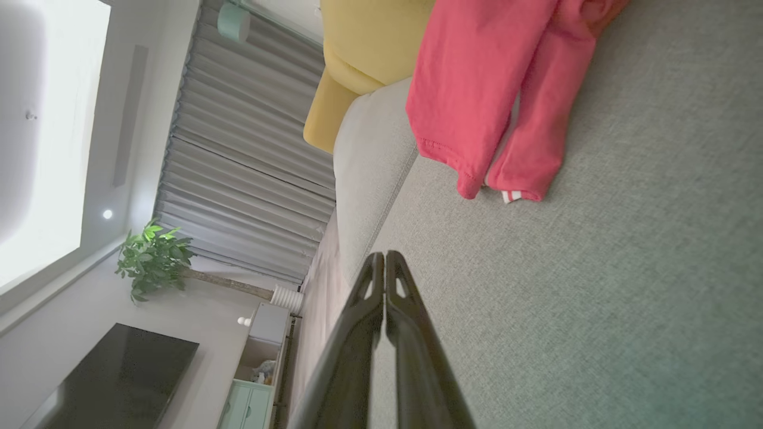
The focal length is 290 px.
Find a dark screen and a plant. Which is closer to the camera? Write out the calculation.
Dark screen: at (112, 376), depth ~ 210.5 cm
Plant: at (152, 260), depth ~ 293.8 cm
Compare the depths: 210.5 < 293.8
Answer: dark screen
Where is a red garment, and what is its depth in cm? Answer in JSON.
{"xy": [483, 90], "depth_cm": 19.0}
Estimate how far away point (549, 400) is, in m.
0.136
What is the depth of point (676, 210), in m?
0.114
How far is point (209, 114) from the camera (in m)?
3.302
